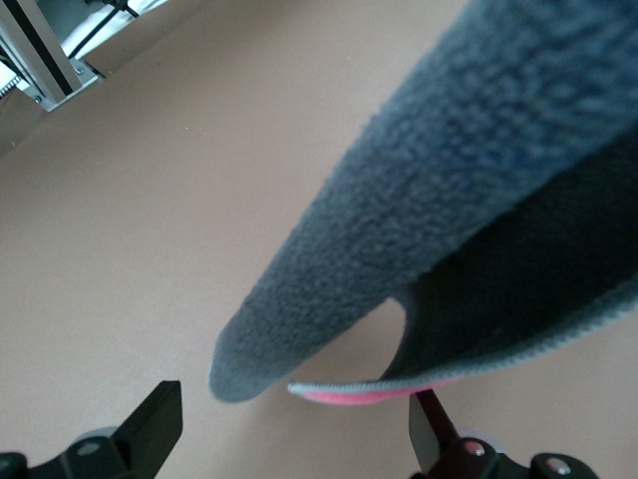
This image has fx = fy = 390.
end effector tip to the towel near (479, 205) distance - 112 mm
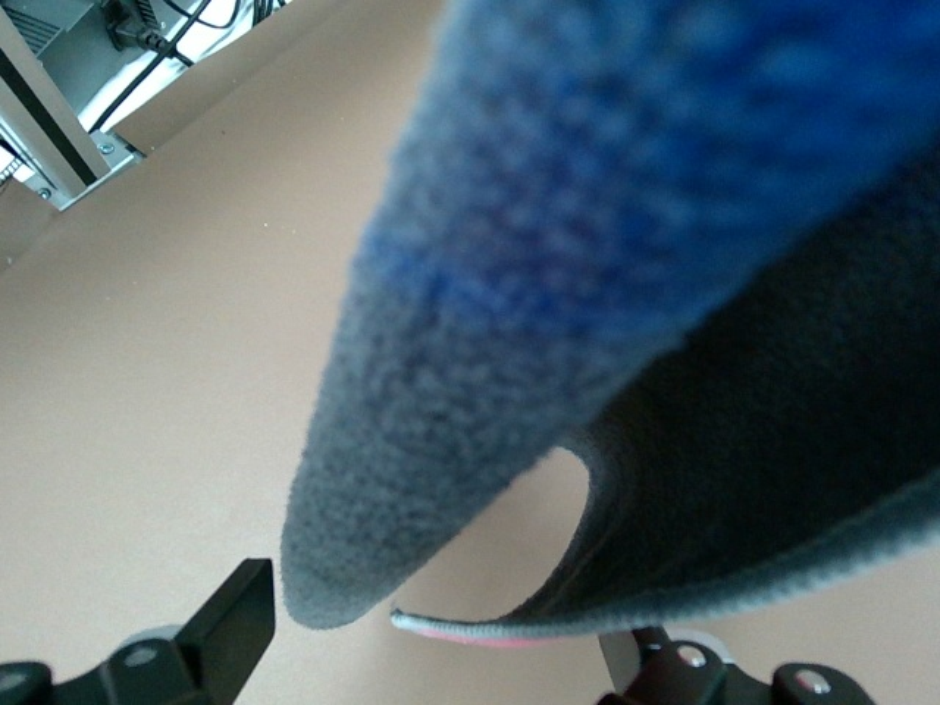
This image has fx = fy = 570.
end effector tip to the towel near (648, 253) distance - 124 mm
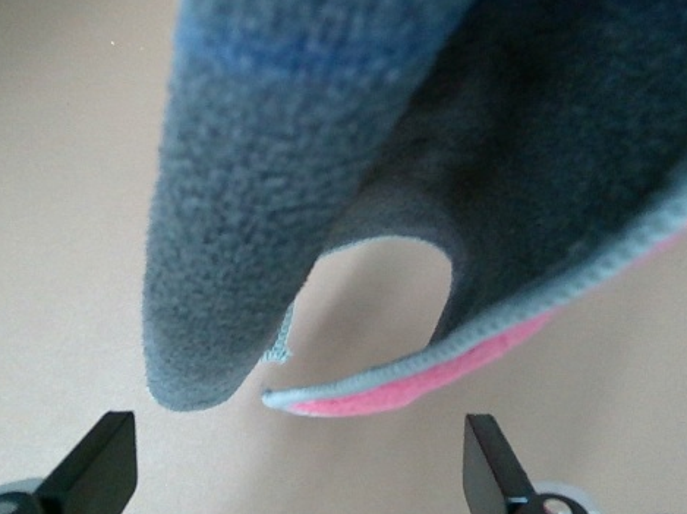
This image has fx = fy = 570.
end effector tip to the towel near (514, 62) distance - 114 mm
